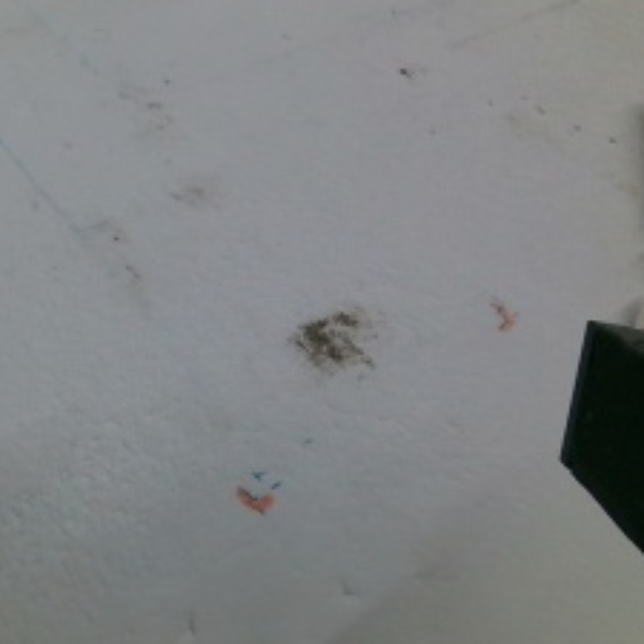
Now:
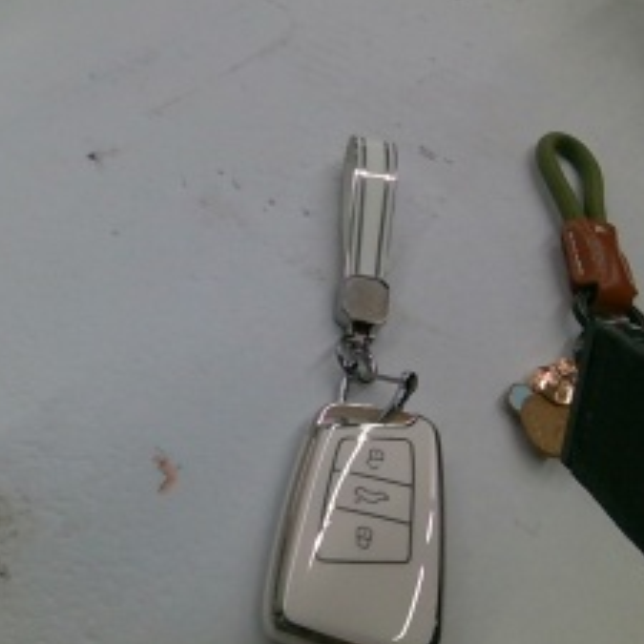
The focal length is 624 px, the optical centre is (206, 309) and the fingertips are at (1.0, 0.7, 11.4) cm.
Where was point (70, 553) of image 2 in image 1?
[425, 360]
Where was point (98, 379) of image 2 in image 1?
[433, 237]
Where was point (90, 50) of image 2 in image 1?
out of view
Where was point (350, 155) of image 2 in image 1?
out of view
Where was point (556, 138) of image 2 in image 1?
out of view
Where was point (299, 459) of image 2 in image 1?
[643, 318]
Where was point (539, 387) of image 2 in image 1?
out of view
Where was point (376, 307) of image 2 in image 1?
out of view
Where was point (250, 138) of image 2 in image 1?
[550, 75]
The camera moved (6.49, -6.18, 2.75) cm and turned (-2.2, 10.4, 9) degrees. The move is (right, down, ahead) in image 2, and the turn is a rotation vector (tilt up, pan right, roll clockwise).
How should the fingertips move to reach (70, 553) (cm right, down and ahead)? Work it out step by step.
Same point in image 1: (425, 360)
Lens distortion: small
Without the rotation = (425, 360) rotated by (2.2, -10.4, -9) degrees = (307, 310)
Parallax in y = 310 - 553 = -243 px
Pixels from centre = 310 - 309 = 1 px
Depth = (focal length × move down - pixels from centre × move ahead) / parallax = (624 × (-6.18) - 1 × 2.75) / (-243) = (-3856.32 - 2.75) / (-243) = -3859.07 / (-243) = 15.9 cm
Right of the camera = (x - centre x) × depth / focal length = (70 - 206) × 15.9 / 624 = -3.5 cm
Down from the camera = (y - centre y) × depth / focal length = (553 - 309) × 15.9 / 624 = 6.2 cm
Offset = (right, down, depth) - fingertips = (-3.5, 6.2, 15.9) - (1.0, 0.7, 11.4) = (-4.5, 5.5, 4.5) cm
Between the fingers? no
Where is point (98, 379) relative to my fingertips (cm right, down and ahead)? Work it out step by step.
Same point in image 1: (433, 237)
Lens distortion: small
Without the rotation = (433, 237) rotated by (2.2, -10.4, -9) degrees = (298, 192)
Parallax in x = 298 - 98 = 200 px
Pixels from centre = 298 - 206 = 92 px
Depth = (focal length × move right - pixels from centre × move ahead) / parallax = (624 × 6.49 - 92 × 2.75) / 200 = (4049.76 - 253) / 200 = 3796.76 / 200 = 19.0 cm
Right of the camera = (x - centre x) × depth / focal length = (98 - 206) × 19.0 / 624 = -3.3 cm
Down from the camera = (y - centre y) × depth / focal length = (379 - 309) × 19.0 / 624 = 2.1 cm
Offset = (right, down, depth) - fingertips = (-3.3, 2.1, 19.0) - (1.0, 0.7, 11.4) = (-4.3, 1.4, 7.6) cm
Between the fingers? no
